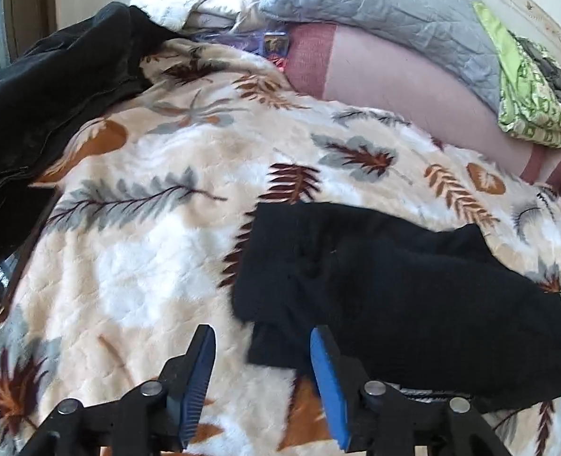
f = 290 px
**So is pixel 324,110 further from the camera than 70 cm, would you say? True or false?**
false

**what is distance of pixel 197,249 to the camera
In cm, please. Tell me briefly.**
The z-distance from the camera to pixel 197,249 is 22.7 cm.

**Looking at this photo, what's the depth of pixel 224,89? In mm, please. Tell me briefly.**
Pixel 224,89 lies at roughly 465 mm from the camera.

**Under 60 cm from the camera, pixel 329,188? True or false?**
true

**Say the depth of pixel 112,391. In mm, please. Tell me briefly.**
The distance from the camera to pixel 112,391 is 136 mm.

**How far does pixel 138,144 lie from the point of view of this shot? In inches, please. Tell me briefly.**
The depth of pixel 138,144 is 12.5 in.

